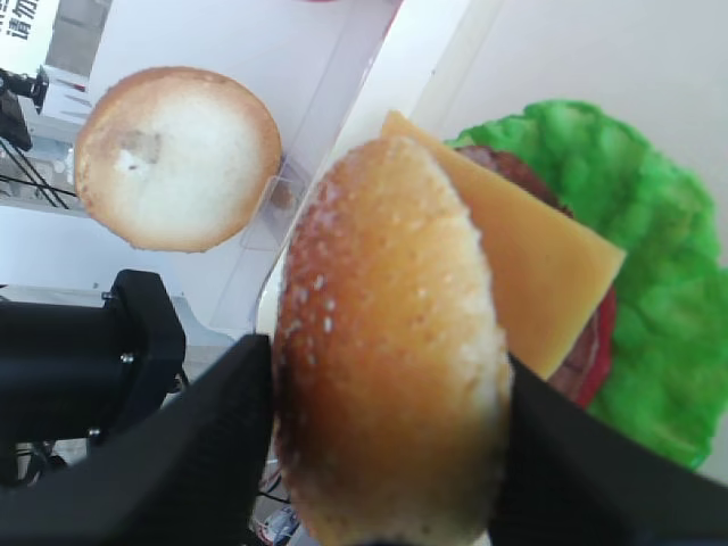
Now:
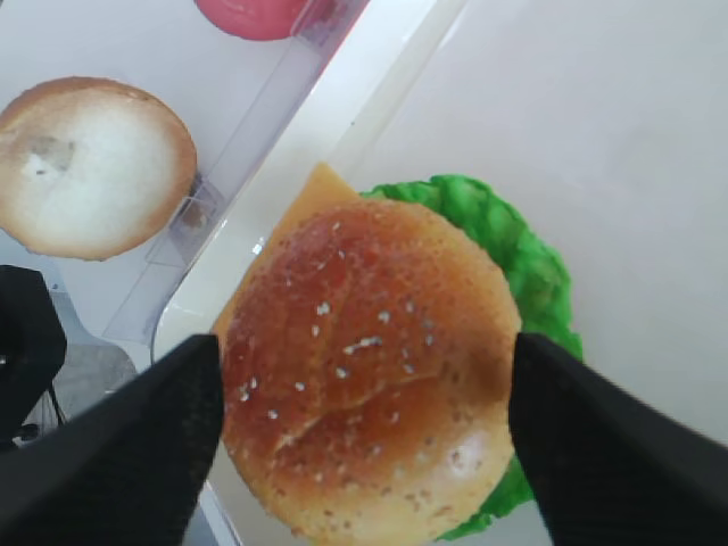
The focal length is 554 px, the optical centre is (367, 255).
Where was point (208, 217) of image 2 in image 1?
[297, 198]
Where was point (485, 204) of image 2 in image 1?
[594, 128]
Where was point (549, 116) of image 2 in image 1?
[667, 14]
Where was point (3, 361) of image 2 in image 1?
[131, 358]
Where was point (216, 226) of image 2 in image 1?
[303, 203]
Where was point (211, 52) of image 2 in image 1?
[285, 30]
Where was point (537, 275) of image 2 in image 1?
[669, 204]
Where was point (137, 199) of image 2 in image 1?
[227, 186]
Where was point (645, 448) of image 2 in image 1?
on the gripper
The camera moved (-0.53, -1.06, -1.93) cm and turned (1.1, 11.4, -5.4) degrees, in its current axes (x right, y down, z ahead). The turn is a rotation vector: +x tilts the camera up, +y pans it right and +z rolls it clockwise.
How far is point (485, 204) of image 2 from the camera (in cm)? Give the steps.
Same point in image 1: (594, 128)
Lens distortion: small
Corrected for the turn = (594, 128) rotated by (-1.1, -11.4, 5.4) degrees = (483, 162)
Parallax in y = 162 - 204 = -42 px
Pixels from centre = 162 - 255 = -93 px
Depth = (focal length × move down - pixels from centre × move ahead) / parallax = (554 × (-1.06) - (-93) × (-1.93)) / (-42) = (-587.24 - 179.49) / (-42) = -766.73 / (-42) = 18.3 cm
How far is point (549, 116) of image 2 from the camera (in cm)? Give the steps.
Same point in image 1: (667, 14)
Lens distortion: small
Corrected for the turn = (667, 14) rotated by (-1.1, -11.4, 5.4) degrees = (554, 68)
Parallax in y = 68 - 116 = -48 px
Pixels from centre = 68 - 255 = -187 px
Depth = (focal length × move down - pixels from centre × move ahead) / parallax = (554 × (-1.06) - (-187) × (-1.93)) / (-48) = (-587.24 - 360.91) / (-48) = -948.15 / (-48) = 19.8 cm
